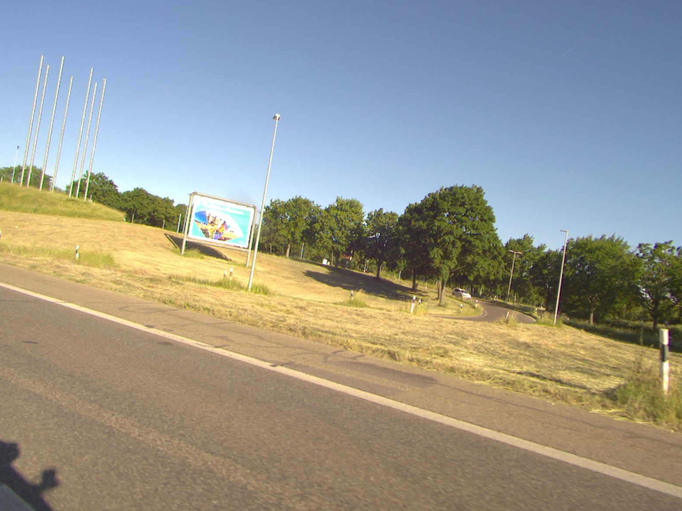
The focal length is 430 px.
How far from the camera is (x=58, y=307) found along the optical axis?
866 cm

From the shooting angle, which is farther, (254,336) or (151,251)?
(151,251)

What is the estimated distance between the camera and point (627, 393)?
6.27 m

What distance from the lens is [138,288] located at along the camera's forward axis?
13829 millimetres

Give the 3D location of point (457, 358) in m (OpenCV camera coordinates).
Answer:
(2.44, 2.06, 8.88)

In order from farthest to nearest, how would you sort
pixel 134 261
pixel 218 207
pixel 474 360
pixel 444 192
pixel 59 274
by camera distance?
1. pixel 218 207
2. pixel 444 192
3. pixel 134 261
4. pixel 59 274
5. pixel 474 360

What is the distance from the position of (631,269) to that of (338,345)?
5378cm

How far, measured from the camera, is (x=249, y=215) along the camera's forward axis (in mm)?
57480

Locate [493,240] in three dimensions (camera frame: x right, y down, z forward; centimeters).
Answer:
(1667, -161, 4692)

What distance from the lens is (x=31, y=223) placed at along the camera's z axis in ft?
155

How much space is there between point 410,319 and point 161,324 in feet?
54.2

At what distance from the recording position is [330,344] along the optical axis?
8499mm

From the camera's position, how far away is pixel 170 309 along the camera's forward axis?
34.6ft

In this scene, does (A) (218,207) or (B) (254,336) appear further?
(A) (218,207)

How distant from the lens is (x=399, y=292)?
222 feet

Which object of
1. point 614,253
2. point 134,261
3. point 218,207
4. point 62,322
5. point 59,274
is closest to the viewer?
point 62,322

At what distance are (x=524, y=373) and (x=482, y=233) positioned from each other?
40144 mm

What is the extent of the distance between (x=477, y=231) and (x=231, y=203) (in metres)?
30.8

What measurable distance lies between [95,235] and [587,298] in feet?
210

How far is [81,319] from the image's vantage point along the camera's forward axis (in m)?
7.80

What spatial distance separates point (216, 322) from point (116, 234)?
4927cm

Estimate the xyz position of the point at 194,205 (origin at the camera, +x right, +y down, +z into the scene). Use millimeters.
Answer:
(-18293, -6053, 54453)

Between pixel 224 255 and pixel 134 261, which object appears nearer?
pixel 134 261
